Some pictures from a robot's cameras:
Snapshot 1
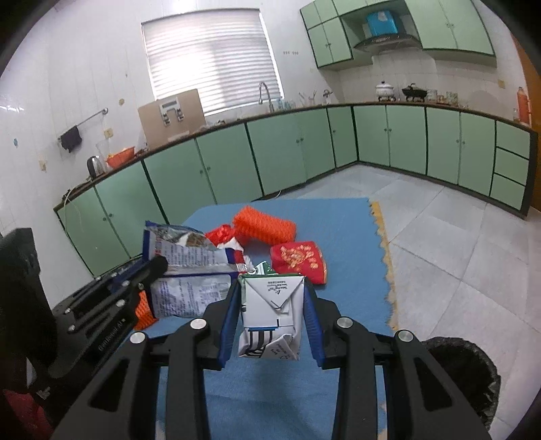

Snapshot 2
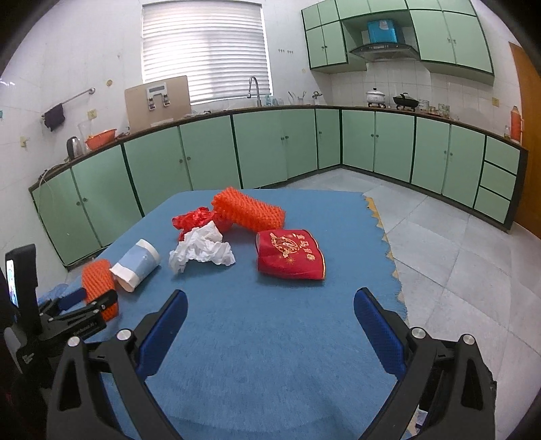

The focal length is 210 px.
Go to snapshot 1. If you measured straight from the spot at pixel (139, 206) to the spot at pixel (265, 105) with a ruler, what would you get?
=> 5.5 feet
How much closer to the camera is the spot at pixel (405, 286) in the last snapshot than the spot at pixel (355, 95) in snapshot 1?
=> 5.0 feet
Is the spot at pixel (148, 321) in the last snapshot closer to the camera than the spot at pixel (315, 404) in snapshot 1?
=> yes
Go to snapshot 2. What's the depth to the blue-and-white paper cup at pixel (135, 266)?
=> 0.8 feet
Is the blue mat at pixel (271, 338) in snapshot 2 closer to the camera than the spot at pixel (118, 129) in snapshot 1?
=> yes
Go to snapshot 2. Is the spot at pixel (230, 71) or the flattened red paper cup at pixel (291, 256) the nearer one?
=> the flattened red paper cup at pixel (291, 256)
